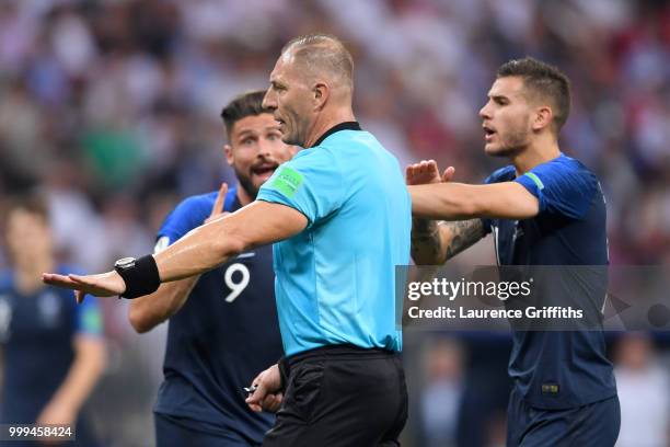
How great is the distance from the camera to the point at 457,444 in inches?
746

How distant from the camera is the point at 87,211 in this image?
24.9 metres

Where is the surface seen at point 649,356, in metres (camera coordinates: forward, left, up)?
(18.44, -2.39, -1.01)

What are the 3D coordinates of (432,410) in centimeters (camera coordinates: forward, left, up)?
(1920, -77, -148)

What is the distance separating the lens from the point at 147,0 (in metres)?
28.0

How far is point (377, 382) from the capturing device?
8758 mm

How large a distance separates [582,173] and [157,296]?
2031 millimetres

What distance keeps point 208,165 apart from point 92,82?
2.00 metres

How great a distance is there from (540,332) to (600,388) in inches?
14.5

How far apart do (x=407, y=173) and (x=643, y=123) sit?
743 inches

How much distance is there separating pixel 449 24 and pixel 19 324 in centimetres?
1557

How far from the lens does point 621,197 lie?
27.7m

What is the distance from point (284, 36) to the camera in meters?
28.5

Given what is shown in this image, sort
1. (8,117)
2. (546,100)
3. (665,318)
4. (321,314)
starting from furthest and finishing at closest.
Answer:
(8,117) > (665,318) > (546,100) > (321,314)

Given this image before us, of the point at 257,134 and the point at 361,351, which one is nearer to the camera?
the point at 361,351

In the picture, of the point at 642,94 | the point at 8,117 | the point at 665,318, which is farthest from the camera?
the point at 642,94

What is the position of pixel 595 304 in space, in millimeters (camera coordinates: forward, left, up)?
(11156, -1194, -370)

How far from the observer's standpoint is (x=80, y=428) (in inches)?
632

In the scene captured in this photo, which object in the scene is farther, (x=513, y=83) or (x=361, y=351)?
(x=513, y=83)

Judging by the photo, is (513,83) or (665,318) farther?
(665,318)

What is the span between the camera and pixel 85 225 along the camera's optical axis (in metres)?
24.7

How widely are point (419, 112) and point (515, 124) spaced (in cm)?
1724

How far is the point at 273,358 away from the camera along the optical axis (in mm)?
11805
